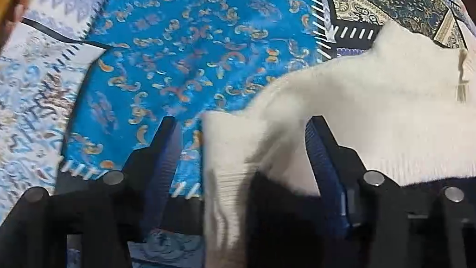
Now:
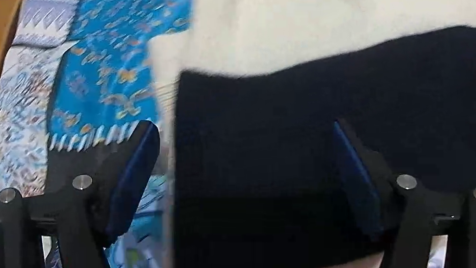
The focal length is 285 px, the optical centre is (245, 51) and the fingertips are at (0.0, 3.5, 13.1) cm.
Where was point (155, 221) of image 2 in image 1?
out of view
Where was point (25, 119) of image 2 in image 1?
[37, 132]
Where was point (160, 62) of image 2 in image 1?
[218, 142]
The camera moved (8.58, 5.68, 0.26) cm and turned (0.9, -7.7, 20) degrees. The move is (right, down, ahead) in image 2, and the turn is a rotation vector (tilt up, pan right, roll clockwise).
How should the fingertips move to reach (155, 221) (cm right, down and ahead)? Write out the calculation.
In image 1: out of view, so can't triangulate
Depth by eye ~ 14.4 cm
Right of the camera ~ -5.5 cm
Down from the camera ~ 10.3 cm
From the fingertips = (right, down, depth) - fingertips = (-5.5, 10.3, 14.4) - (0.0, 3.5, 13.1) = (-5.5, 6.8, 1.3) cm
If I closed now, would that point be between the fingertips? no
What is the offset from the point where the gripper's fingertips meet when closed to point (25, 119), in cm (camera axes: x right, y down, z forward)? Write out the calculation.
In image 1: (37, 132)
Lens distortion: too large to triangulate
Depth by eye ~ 19.5 cm
Right of the camera ~ -19.8 cm
Down from the camera ~ 6.2 cm
From the fingertips = (right, down, depth) - fingertips = (-19.8, 6.2, 19.5) - (0.0, 3.5, 13.1) = (-19.8, 2.7, 6.4) cm
If I closed now, would that point be between the fingertips? no
